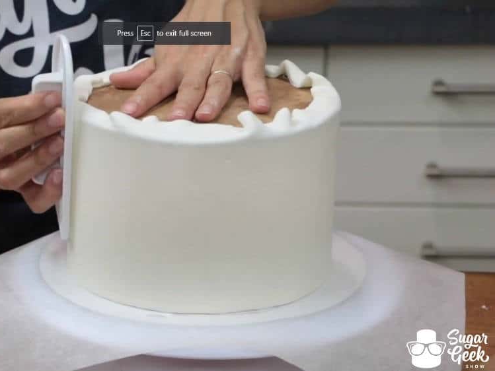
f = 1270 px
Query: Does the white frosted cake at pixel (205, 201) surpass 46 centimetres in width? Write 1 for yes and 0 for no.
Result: 0
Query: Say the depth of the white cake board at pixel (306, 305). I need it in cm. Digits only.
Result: 98.8
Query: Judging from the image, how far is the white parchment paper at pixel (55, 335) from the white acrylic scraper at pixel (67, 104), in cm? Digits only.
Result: 17.4
